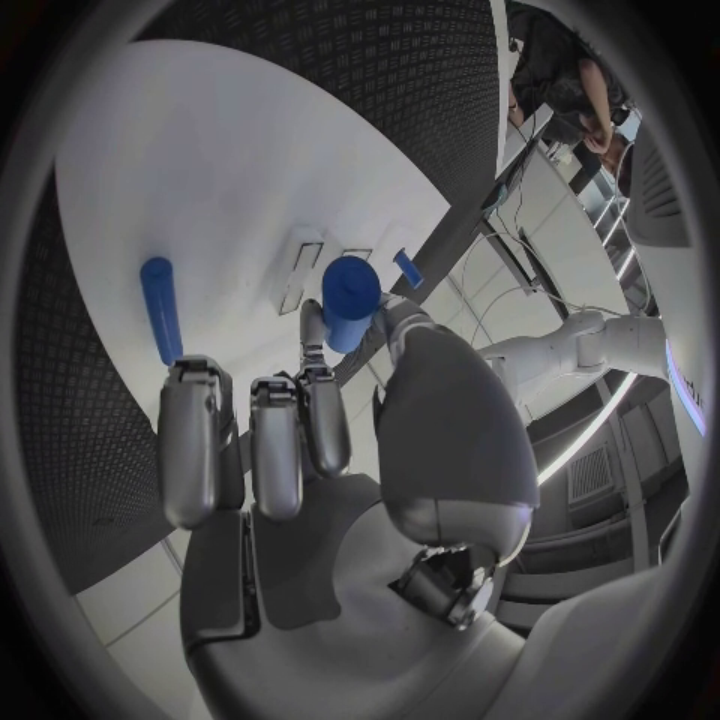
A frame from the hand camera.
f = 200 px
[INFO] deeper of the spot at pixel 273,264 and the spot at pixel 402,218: The spot at pixel 402,218.
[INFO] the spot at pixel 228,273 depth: 96mm.
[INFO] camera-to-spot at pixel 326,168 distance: 93mm.
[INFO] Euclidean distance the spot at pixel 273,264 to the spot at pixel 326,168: 58mm.
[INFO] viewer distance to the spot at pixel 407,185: 157mm.
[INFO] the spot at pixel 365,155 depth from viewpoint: 103mm.
